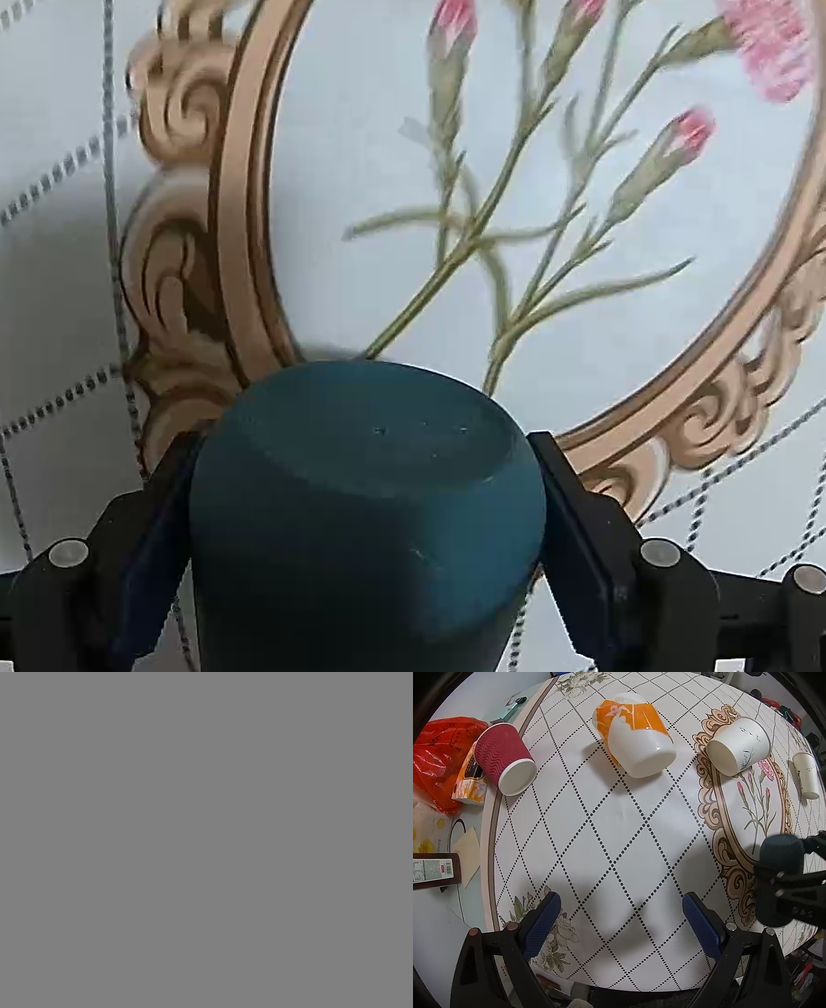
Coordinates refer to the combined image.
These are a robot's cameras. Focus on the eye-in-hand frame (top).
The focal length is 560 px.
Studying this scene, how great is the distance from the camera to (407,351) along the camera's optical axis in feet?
0.44

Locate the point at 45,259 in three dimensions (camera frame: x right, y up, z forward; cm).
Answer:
(-9.8, 1.9, 12.6)

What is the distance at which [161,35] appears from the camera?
0.11m

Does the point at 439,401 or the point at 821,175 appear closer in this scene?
the point at 439,401

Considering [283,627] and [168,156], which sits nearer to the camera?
[283,627]

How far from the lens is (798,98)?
11.9 cm

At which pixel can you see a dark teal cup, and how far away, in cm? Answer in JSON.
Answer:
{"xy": [366, 552], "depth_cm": 7.4}

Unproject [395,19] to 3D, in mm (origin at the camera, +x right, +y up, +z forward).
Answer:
(-3, 73, 115)

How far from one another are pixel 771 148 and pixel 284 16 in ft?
0.43

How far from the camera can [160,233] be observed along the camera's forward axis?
4.92 inches

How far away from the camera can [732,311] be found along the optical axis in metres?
0.13

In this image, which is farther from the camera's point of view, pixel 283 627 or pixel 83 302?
pixel 83 302

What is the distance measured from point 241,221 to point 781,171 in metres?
0.14

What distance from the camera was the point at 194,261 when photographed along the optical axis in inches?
4.99

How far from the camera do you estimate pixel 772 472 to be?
0.14 metres

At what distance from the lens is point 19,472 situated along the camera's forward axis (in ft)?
0.46

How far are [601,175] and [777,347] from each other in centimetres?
7.4

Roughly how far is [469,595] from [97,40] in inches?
5.92
